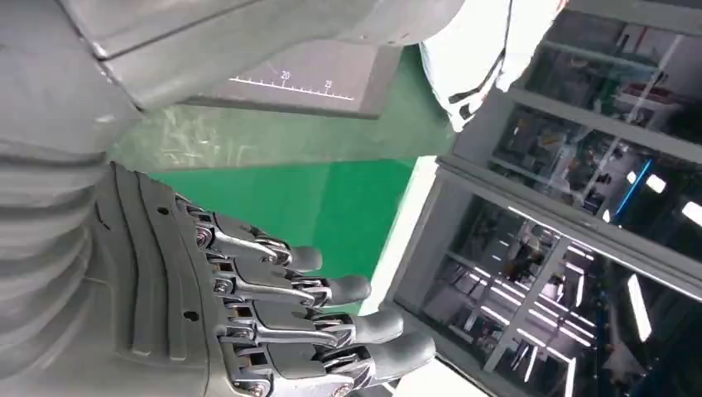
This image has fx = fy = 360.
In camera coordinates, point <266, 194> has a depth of 405 mm.
